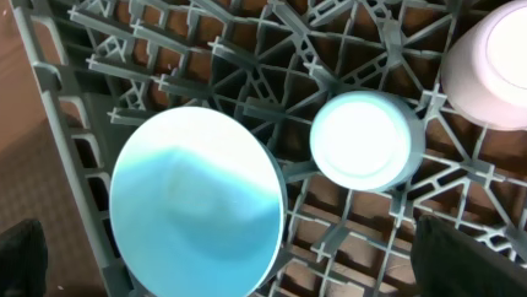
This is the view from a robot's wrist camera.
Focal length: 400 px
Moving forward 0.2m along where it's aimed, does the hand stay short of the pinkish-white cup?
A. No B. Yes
A

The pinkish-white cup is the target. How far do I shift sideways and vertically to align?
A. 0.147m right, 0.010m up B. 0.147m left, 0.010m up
A

